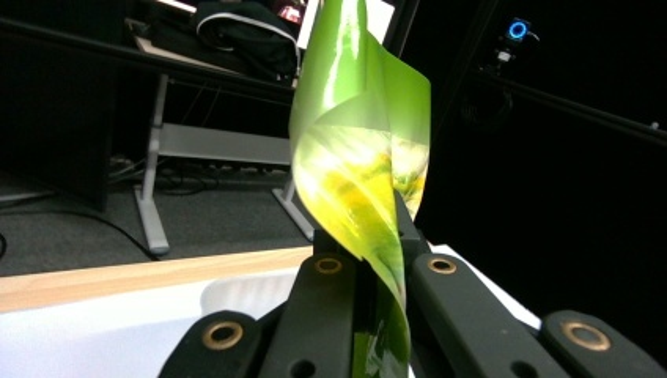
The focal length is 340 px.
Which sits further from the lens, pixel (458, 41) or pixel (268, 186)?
pixel (268, 186)
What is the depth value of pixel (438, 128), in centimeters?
150 cm
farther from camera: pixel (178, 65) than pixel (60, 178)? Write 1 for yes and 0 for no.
0
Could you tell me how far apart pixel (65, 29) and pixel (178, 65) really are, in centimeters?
41 cm
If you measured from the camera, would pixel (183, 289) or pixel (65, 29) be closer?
pixel (183, 289)
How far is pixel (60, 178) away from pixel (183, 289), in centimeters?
122 cm
